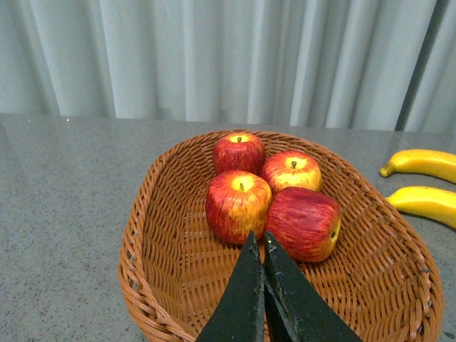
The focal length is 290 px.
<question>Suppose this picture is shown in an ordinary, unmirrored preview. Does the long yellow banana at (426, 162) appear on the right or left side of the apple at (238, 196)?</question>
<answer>right</answer>
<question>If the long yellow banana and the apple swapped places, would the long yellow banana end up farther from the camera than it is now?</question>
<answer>no</answer>
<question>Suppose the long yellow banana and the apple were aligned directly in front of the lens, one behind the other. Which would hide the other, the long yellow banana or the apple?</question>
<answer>the apple</answer>
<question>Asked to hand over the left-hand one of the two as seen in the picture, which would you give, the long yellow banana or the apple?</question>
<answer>the apple</answer>
